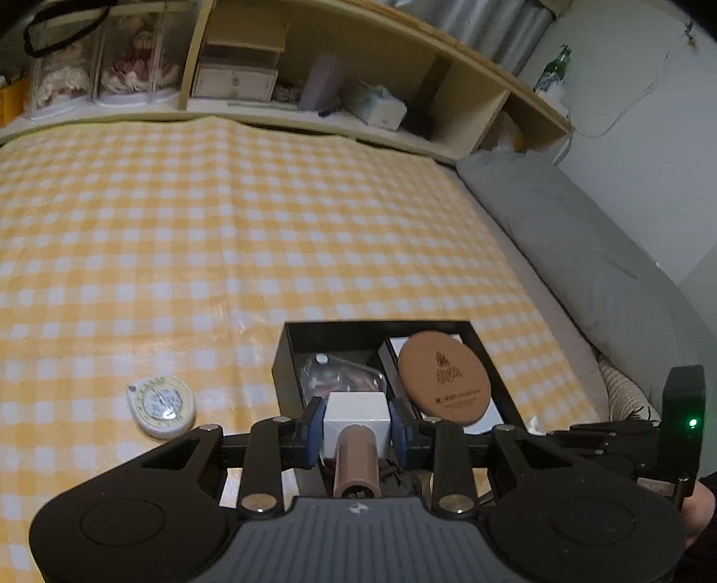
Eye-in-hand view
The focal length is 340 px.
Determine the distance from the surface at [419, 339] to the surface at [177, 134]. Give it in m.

Looks like 0.497 meters.

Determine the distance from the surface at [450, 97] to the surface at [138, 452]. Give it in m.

Looks like 1.044 meters.

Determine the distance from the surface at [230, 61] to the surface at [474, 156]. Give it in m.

Looks like 0.623 meters.

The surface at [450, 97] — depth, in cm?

Maybe 77.4 centimeters.

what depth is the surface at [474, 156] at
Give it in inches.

I'd say 29.1 inches.

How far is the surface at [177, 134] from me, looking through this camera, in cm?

It's roughly 42.5 centimeters from the lens.

